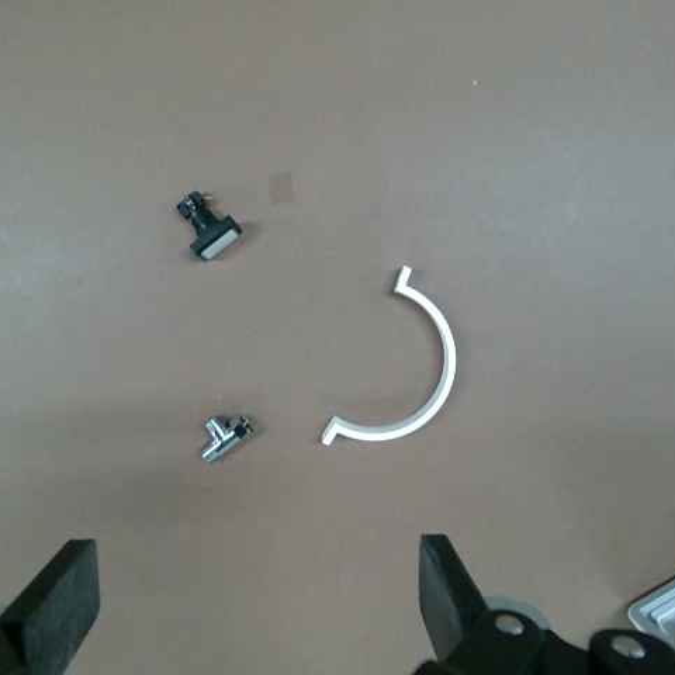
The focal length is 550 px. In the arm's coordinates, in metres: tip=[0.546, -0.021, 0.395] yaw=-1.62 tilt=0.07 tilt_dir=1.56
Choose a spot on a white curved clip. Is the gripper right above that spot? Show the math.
White curved clip: pixel (339, 428)
Going straight down, the gripper lands at: (312, 368)
Gap right in the picture ~ 0.028 m
Gap up in the picture ~ -0.057 m
Picture right, in the arm's axes = (cos(yaw), sin(yaw)) = (cos(-1.62), sin(-1.62)) = (-0.049, -0.999)
Picture up, in the arm's axes = (-sin(yaw), cos(yaw)) = (0.999, -0.049)
Move = gap right * picture right + gap up * picture up = 0.028 * (-0.049, -0.999) + (-0.057) * (0.999, -0.049) = (-0.058, -0.025) m
Target = tip + move = (0.546, -0.021) + (-0.058, -0.025) = (0.488, -0.046) m
Length of the move = sqrt((-0.058)**2 + (-0.025)**2) = 0.063 m
Lined up (within 0.02 m)? 0.063 >= 0.02, so no
